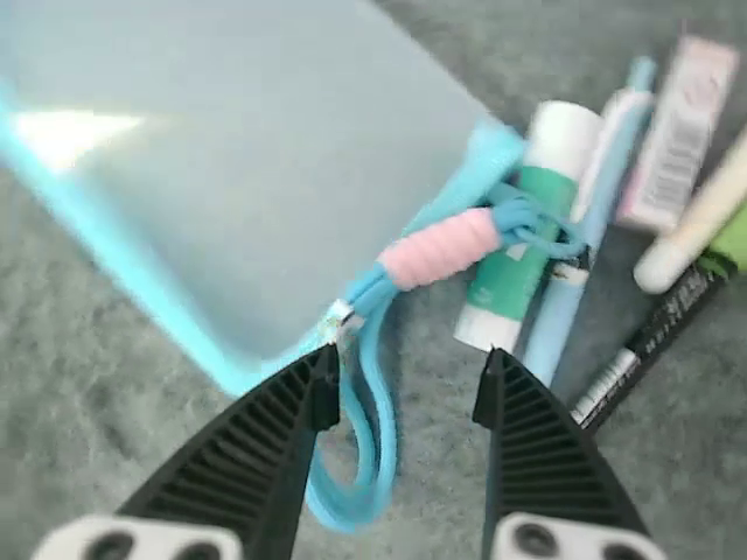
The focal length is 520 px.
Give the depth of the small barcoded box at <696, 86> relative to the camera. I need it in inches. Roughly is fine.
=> 7
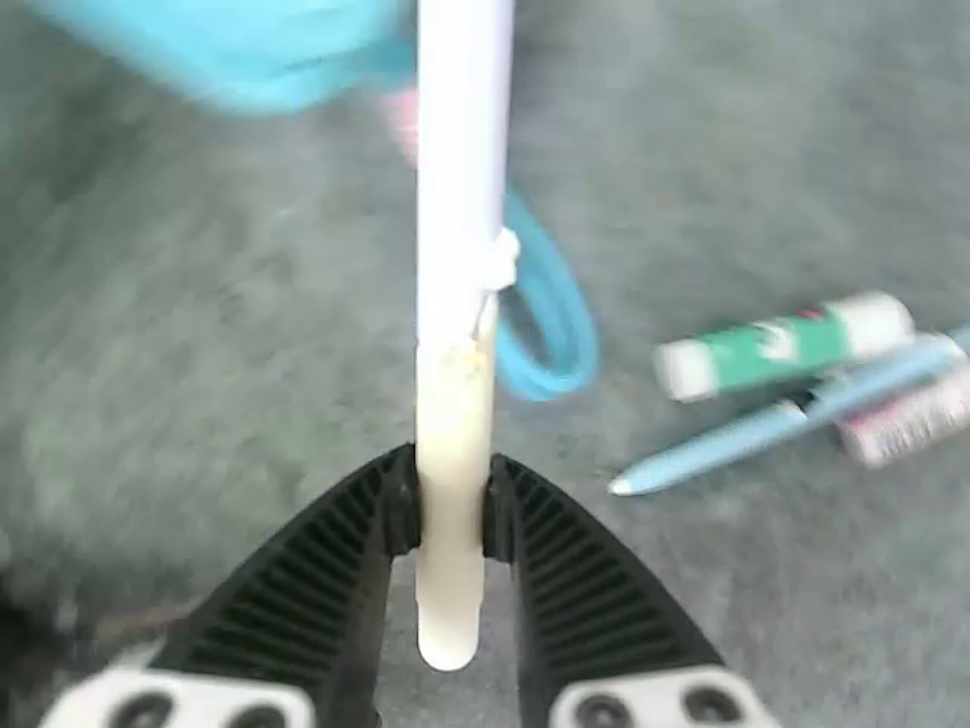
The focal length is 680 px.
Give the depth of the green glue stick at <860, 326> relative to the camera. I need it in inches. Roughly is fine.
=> 9
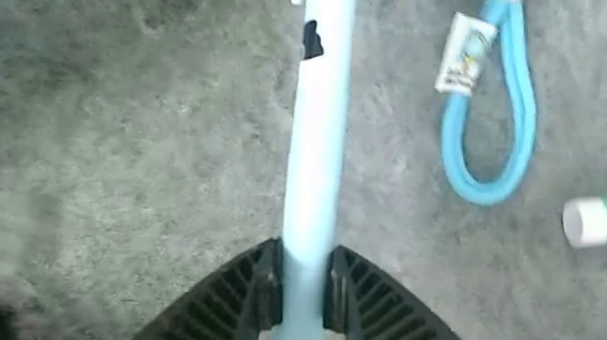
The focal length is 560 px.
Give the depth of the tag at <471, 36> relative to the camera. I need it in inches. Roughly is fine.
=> 9
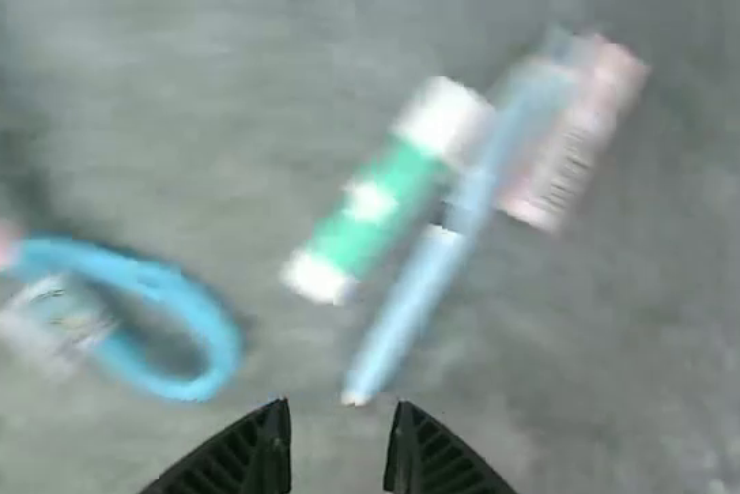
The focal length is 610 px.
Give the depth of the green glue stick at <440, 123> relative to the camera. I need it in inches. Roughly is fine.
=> 8
